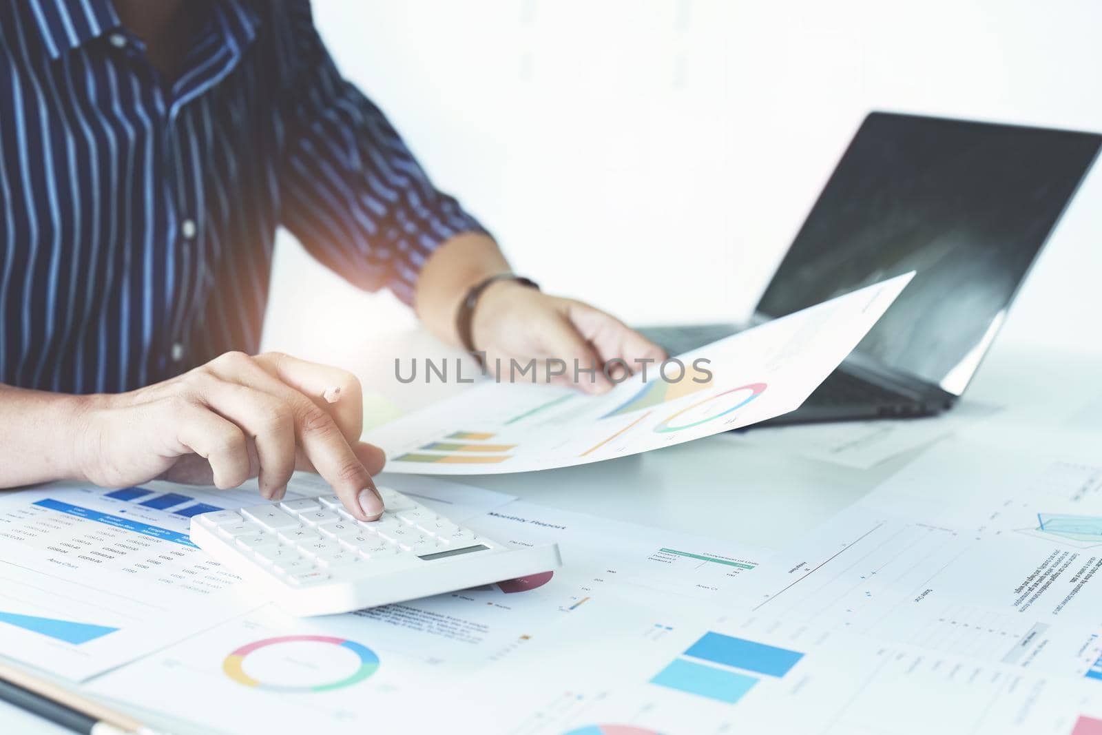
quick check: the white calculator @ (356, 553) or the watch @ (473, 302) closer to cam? white calculator
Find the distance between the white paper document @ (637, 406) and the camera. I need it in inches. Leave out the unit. 36.3
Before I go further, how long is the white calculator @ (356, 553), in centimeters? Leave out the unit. 16.5
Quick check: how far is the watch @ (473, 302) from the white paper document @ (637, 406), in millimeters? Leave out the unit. 296
